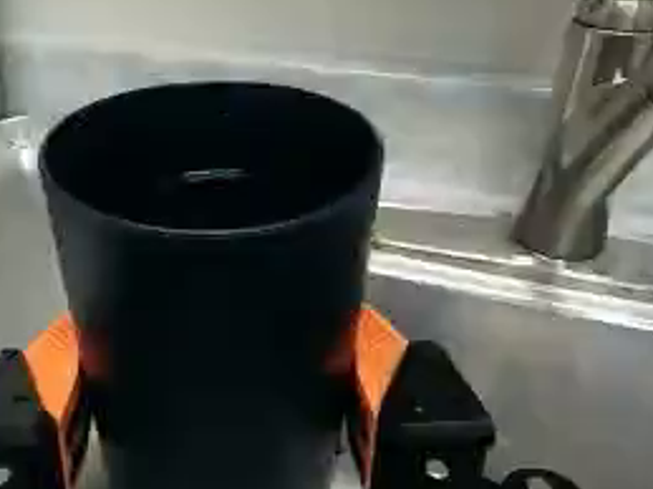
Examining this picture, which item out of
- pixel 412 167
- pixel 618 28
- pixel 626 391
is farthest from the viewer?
pixel 412 167

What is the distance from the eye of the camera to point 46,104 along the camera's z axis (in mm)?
551

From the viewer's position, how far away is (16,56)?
1.750 feet

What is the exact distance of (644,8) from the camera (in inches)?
13.54

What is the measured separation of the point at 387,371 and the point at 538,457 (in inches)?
14.11

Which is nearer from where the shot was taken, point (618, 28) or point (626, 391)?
point (618, 28)

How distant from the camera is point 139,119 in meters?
0.137

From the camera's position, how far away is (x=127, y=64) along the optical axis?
0.519 metres

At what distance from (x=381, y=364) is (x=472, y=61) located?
394 millimetres

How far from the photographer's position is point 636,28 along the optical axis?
347 mm

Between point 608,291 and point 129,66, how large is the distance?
41.1 centimetres

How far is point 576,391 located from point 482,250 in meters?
0.107

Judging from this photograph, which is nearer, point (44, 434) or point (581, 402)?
point (44, 434)

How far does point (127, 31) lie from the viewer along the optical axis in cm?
52.8

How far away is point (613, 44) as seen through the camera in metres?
0.351

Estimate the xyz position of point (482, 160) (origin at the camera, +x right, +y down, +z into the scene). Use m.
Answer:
(0.118, -0.068, 0.503)

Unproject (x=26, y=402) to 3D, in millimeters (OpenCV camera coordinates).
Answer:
(-64, 34, 121)

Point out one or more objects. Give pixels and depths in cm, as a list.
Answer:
- sink [621,404]: 43.1 cm
